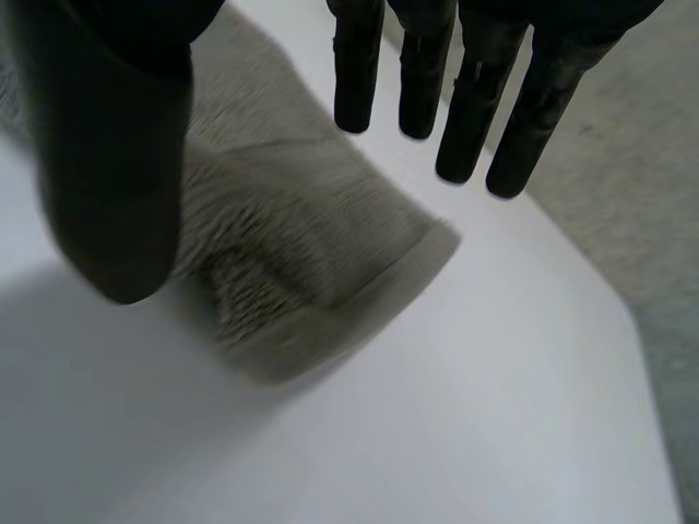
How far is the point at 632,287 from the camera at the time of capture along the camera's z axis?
58.8cm

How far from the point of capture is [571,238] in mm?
598

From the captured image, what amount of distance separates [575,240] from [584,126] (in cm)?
15.5

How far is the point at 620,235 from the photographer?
1.870 ft

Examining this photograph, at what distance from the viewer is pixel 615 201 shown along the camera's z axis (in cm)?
55.8

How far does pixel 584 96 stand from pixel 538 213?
15.3 centimetres

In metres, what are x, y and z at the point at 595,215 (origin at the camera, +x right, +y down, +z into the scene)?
(0.337, -0.058, 0.575)

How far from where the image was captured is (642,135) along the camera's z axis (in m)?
0.519

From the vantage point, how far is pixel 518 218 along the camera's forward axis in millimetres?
525

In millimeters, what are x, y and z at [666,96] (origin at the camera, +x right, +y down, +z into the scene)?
(373, -188, 495)

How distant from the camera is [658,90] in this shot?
0.497m

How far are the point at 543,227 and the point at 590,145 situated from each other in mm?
119

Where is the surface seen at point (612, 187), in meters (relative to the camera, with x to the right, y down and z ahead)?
(0.346, -0.092, 0.554)

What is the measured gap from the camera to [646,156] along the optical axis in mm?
525

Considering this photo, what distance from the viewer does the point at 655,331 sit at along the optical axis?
593 mm

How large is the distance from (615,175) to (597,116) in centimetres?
7.9

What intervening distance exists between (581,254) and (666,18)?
11.37 inches

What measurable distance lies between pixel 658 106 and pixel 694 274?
8.71 inches
